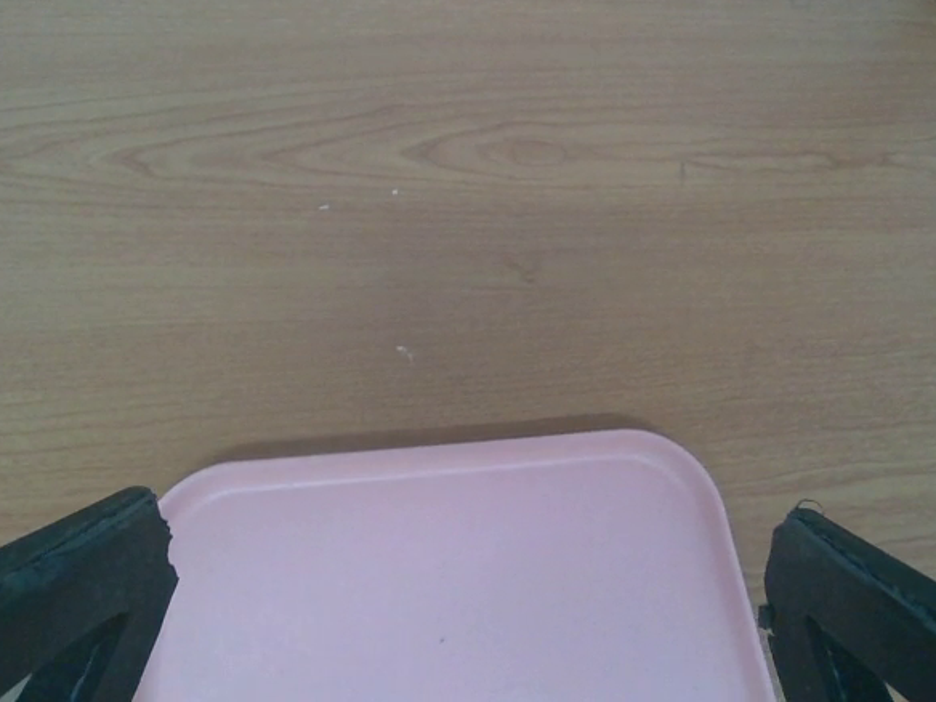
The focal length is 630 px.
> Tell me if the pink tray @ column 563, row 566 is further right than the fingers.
yes
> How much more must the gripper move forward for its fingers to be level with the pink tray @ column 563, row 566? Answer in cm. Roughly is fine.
approximately 10 cm
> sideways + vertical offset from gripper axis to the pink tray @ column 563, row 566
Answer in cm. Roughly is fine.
right 3 cm, down 12 cm
